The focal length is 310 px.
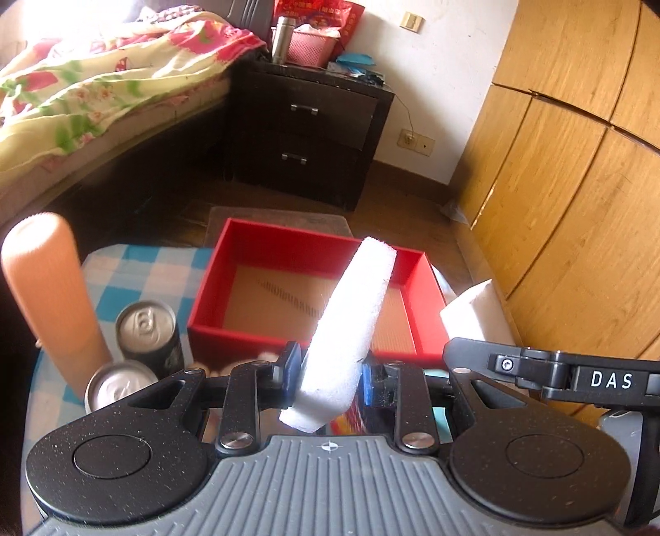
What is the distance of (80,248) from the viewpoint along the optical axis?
442 mm

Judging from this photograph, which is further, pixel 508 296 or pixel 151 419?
pixel 508 296

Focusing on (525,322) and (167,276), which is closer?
(167,276)

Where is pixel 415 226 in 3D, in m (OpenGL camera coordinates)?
(0.351, 0.218, -1.222)

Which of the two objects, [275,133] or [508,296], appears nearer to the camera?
[508,296]

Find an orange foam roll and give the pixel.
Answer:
(43, 285)

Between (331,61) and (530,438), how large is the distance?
4.366 feet

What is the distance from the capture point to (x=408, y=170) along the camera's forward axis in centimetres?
141.0

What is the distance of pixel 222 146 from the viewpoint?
1030 millimetres

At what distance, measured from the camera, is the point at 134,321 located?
213 millimetres

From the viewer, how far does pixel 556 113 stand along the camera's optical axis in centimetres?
61.7

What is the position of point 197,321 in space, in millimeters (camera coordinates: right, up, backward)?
(-122, -39, -267)

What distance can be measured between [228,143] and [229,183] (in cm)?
16.3

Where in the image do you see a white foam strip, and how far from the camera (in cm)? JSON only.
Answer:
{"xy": [349, 326], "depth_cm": 12.9}

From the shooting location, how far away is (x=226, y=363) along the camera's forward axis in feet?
0.93

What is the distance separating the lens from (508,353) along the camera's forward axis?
126 mm

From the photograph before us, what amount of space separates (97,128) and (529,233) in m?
1.03

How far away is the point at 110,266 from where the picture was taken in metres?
0.35

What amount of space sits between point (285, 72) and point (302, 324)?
2.880 feet

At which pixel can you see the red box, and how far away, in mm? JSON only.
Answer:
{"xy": [289, 243], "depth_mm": 410}
